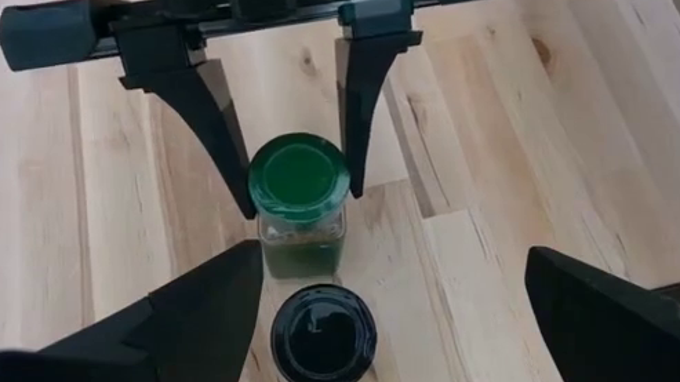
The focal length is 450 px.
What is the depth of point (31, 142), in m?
0.317
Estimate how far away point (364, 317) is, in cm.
18.8
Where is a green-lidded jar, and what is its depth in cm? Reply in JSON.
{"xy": [300, 175], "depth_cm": 19.5}
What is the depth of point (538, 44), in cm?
36.3
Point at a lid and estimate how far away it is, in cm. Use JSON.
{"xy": [323, 334], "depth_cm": 18.5}
